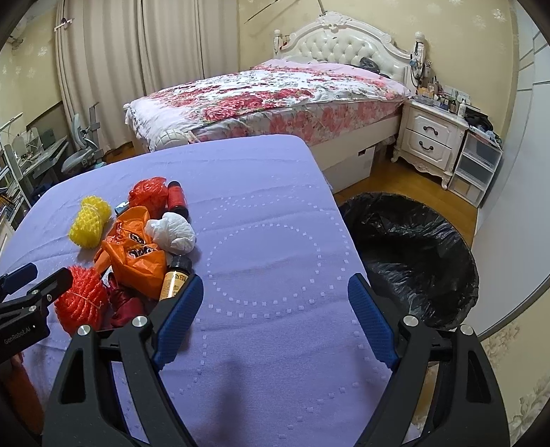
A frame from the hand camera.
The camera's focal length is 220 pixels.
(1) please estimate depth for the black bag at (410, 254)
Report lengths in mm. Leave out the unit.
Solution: 344
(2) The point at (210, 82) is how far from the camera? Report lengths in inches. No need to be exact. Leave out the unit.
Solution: 48
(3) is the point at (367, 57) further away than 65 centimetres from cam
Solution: Yes.
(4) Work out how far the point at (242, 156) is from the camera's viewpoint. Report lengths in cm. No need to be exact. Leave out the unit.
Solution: 34
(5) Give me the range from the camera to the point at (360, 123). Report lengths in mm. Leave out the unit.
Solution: 1011
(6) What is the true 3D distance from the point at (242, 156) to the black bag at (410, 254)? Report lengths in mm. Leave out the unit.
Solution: 345
